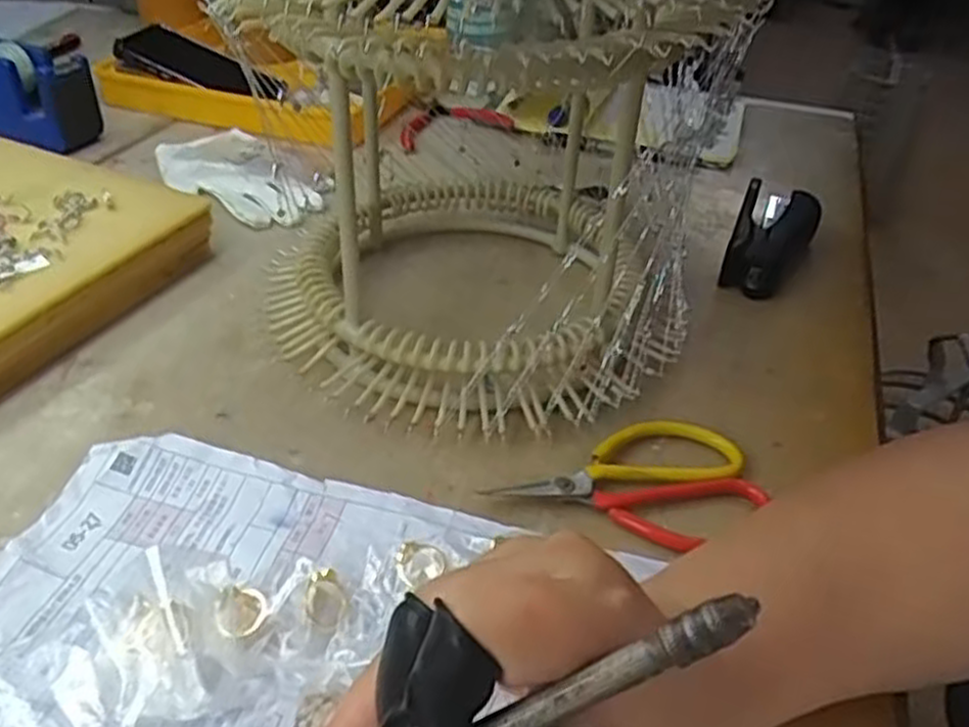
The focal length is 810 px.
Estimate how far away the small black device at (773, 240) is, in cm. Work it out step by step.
Edge pixels: (796, 189), (757, 299)
Actual span ≈ 8.0 cm
Apparent span = sqrt((796 - 757)^2 + (299 - 189)^2) = 117 px
Depth = focal length * actual span / apparent span = 810 * 8.0 / 117 = 55.4 cm
